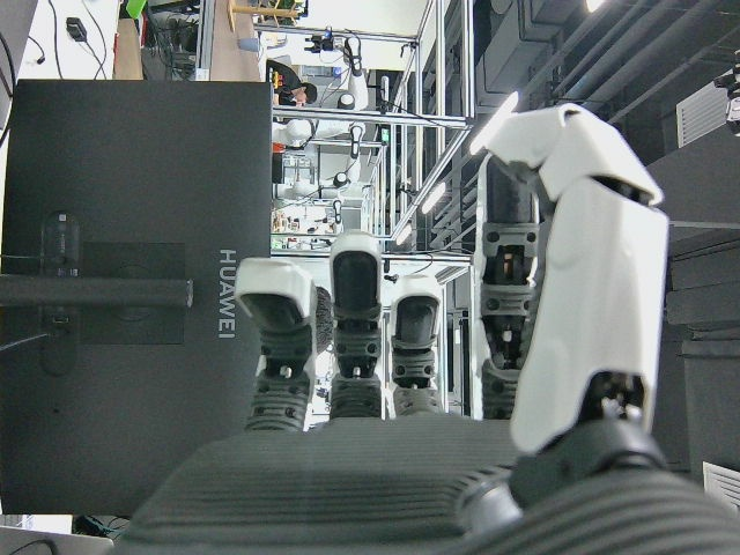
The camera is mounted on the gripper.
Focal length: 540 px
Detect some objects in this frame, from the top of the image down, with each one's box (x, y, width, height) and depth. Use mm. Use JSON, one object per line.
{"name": "black power adapter", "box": [66, 17, 21, 26], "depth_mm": 994}
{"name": "black monitor", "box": [0, 81, 272, 434], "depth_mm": 643}

